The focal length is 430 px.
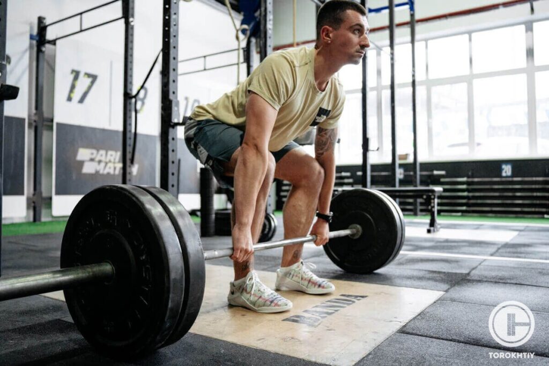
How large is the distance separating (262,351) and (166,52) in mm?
1654

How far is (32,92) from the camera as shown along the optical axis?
528cm

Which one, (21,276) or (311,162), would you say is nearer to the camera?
(21,276)

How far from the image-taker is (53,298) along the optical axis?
1.72m

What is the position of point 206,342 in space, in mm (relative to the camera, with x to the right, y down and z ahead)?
(-189, 441, 1185)

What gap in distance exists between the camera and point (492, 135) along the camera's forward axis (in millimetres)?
7266

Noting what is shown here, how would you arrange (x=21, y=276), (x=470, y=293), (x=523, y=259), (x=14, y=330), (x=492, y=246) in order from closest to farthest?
(x=21, y=276) < (x=14, y=330) < (x=470, y=293) < (x=523, y=259) < (x=492, y=246)

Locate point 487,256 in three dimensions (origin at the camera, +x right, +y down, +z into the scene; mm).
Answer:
(1382, 477, 2789)

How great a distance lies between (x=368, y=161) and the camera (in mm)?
4152

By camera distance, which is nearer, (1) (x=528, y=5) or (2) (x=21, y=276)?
(2) (x=21, y=276)

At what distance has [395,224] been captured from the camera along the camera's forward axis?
2014 millimetres

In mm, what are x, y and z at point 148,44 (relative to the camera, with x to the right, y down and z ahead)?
(-1961, -2148, 6664)

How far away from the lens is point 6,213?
16.4 feet

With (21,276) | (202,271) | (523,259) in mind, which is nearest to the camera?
(21,276)

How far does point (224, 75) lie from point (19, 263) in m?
6.13

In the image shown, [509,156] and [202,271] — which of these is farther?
[509,156]

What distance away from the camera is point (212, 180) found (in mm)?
3898

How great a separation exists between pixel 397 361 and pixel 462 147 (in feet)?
23.7

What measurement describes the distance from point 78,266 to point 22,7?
17.9ft

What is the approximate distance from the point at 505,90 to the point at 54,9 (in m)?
6.91

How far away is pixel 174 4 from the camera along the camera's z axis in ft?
7.26

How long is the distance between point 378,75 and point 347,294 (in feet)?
23.7

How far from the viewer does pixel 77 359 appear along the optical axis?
1067 mm
